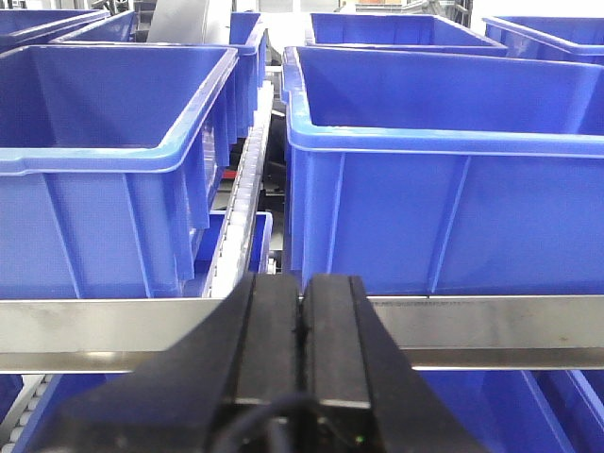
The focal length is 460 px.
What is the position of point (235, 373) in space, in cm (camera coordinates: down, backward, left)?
(2.8, -7.7, 0.9)

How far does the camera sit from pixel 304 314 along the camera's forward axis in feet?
0.329

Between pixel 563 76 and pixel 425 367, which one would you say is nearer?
pixel 425 367

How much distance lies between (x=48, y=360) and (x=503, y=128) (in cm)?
68.1

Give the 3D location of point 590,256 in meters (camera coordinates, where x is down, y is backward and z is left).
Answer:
(0.045, -0.421, -0.269)

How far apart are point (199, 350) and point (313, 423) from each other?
2.3cm

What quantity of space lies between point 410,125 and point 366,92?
89 millimetres

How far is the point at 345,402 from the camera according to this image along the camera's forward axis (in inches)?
2.88

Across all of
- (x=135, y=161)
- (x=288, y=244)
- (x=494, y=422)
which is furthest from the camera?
(x=494, y=422)

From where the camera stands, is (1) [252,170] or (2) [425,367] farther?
(1) [252,170]

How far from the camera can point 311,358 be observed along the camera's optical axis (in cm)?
8.5

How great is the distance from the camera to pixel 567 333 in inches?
17.98

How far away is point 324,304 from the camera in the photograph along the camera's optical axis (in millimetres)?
102

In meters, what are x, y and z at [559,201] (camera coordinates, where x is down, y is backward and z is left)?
(-0.004, -0.393, -0.225)

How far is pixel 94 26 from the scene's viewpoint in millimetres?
838

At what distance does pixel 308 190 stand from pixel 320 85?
15.34 inches

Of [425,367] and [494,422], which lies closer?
[425,367]

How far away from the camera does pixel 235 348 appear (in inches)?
3.23

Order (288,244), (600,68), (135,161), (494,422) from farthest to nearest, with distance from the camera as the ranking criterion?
(494,422)
(600,68)
(288,244)
(135,161)

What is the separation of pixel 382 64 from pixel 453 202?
38.5 centimetres

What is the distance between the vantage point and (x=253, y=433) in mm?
70

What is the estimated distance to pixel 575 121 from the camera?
2.285 feet
